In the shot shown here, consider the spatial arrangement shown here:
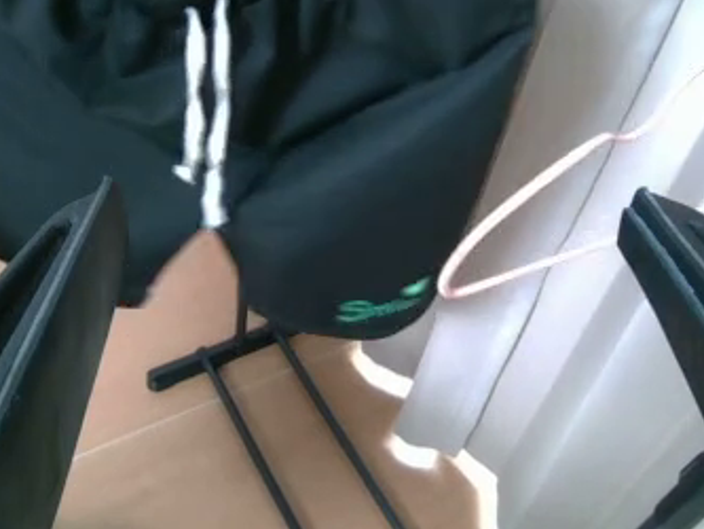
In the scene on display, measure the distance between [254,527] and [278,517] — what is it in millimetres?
48

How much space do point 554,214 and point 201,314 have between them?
2.941 ft

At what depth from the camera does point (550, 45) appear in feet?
2.512

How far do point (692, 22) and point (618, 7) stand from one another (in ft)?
0.257

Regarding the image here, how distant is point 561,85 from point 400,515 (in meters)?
0.874

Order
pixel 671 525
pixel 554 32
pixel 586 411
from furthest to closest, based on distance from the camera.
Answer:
pixel 586 411
pixel 554 32
pixel 671 525

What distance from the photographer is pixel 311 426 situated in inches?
55.29

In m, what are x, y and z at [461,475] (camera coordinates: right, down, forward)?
(0.222, 0.426, 1.385)

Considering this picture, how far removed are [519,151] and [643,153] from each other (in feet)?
0.507

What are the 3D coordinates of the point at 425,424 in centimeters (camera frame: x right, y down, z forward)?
(14.5, 31.4, 134.2)

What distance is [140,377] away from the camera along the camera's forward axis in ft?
4.617

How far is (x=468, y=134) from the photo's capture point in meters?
0.557

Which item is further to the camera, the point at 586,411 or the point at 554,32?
the point at 586,411

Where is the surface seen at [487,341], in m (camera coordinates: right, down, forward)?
(0.224, 0.128, 1.133)

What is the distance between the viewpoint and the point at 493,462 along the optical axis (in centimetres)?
132.9

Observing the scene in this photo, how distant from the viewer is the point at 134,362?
1.428 m

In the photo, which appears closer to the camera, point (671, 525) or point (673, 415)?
point (671, 525)

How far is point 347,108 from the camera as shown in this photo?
0.541 m

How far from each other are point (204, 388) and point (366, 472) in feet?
1.245

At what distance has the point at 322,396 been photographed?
1461 millimetres

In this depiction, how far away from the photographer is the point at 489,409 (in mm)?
1250

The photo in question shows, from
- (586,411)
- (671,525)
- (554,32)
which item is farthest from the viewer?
(586,411)

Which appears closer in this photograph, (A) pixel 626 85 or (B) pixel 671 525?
(B) pixel 671 525
